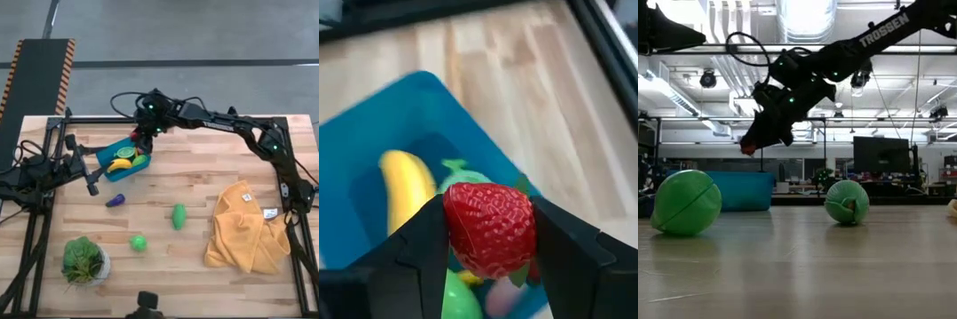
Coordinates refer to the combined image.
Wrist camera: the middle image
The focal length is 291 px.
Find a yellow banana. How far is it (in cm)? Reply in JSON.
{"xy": [404, 189], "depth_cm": 22.0}
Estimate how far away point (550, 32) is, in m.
0.326
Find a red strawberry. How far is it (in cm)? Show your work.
Position in the image: (490, 228)
Endpoints: (490, 183), (490, 277)
Size in the image = 277 − 183 = 94 px
Real size ≈ 3.1 cm
Depth = focal length × real size / size in the image = 291 × 3.1 / 94 = 9.6 cm
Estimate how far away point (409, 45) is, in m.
0.346
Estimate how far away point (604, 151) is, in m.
0.248
